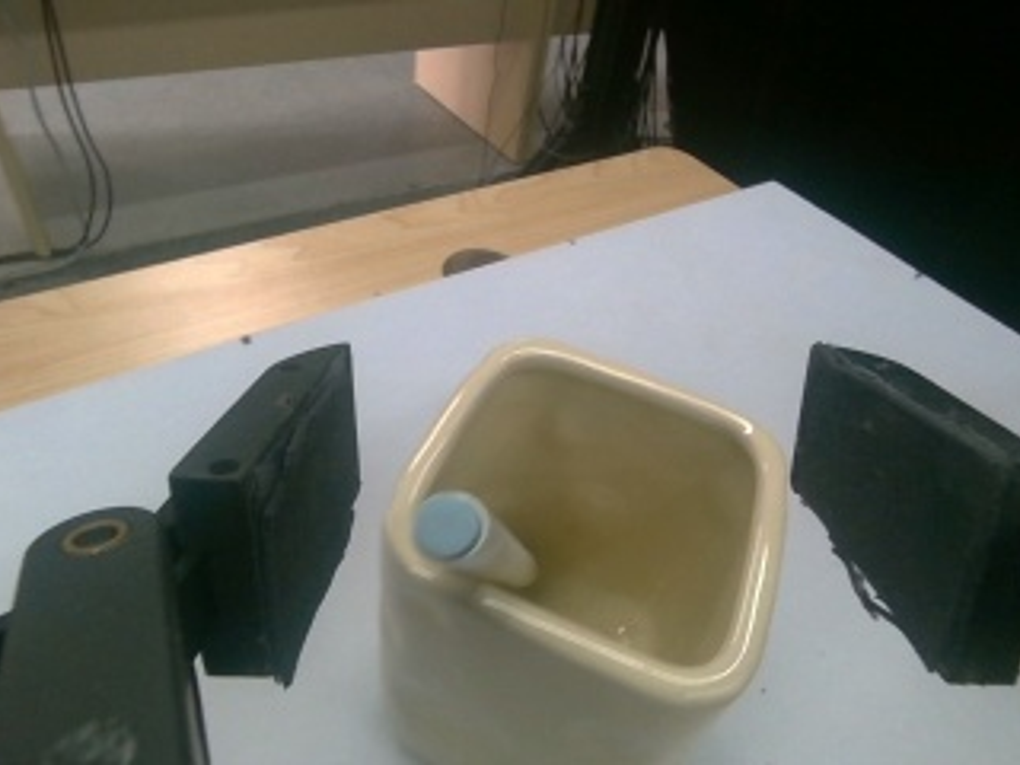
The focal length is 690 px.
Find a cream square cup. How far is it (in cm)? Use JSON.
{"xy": [578, 667], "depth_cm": 13.0}
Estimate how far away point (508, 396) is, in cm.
18.7
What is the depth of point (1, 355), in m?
0.328
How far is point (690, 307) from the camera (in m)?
0.395
